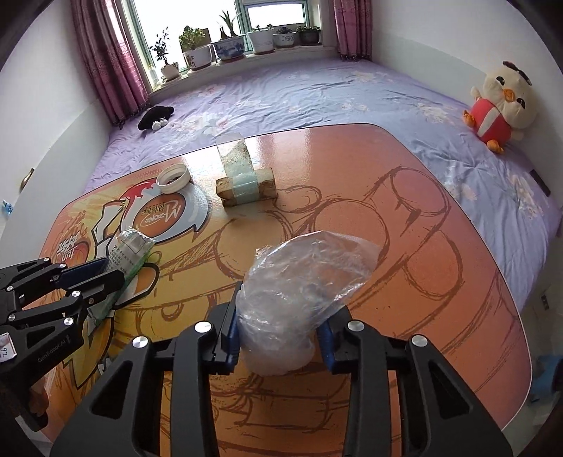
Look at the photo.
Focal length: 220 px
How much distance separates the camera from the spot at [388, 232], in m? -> 0.149 meters
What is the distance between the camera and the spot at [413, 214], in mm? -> 156 millimeters
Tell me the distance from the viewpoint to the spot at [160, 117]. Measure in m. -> 0.954 meters
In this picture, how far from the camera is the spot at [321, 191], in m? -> 0.182 meters
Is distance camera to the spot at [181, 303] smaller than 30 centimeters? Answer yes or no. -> Yes
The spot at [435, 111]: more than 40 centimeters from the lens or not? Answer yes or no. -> Yes
